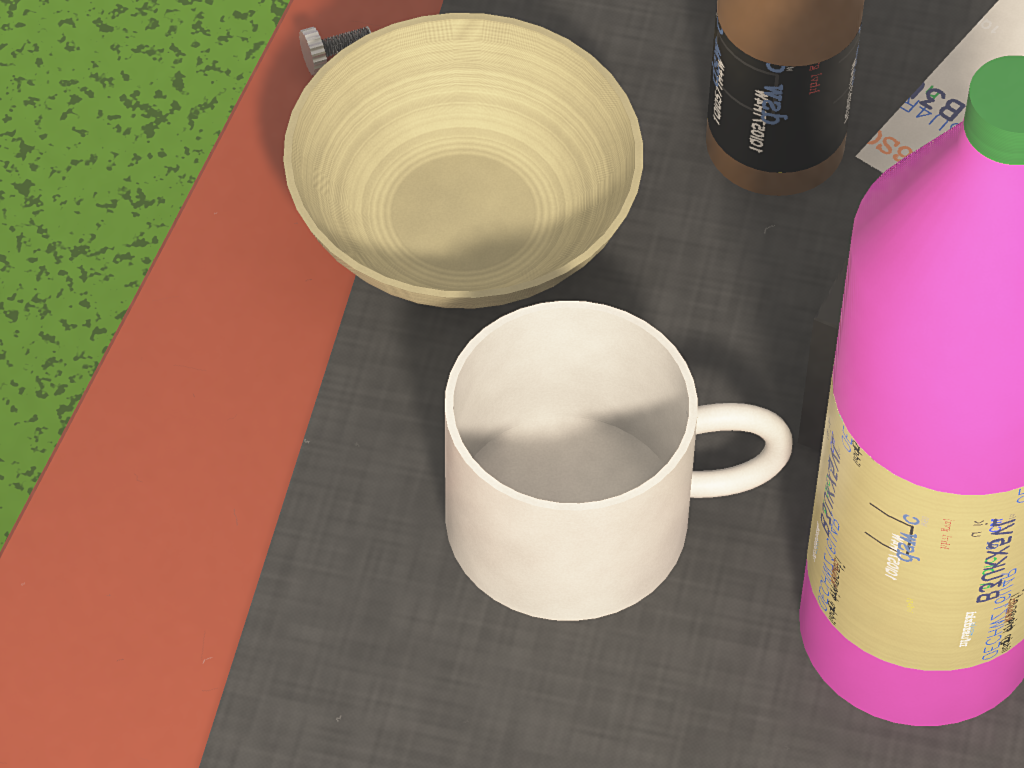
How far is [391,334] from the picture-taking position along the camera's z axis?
1494mm

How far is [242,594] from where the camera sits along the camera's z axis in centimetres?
142.9

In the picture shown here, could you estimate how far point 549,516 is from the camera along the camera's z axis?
1.365 metres

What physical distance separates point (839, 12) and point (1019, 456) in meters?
0.262

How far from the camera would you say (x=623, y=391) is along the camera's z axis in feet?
4.740

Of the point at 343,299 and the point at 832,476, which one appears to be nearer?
the point at 832,476

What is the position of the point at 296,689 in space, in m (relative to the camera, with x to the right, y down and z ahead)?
(-0.078, 0.111, 1.405)

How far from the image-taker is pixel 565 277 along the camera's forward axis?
1467 mm

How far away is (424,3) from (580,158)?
0.371 feet

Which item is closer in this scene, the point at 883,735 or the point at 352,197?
the point at 883,735

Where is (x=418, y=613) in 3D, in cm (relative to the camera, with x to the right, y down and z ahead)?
(-3.4, 8.5, 142.4)

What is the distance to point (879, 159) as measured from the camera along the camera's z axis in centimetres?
154.5

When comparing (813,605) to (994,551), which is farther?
(813,605)

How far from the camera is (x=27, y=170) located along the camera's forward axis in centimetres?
272.4

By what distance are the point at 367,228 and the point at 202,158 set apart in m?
1.231

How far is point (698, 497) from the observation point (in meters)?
1.435

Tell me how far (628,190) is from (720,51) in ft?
0.211
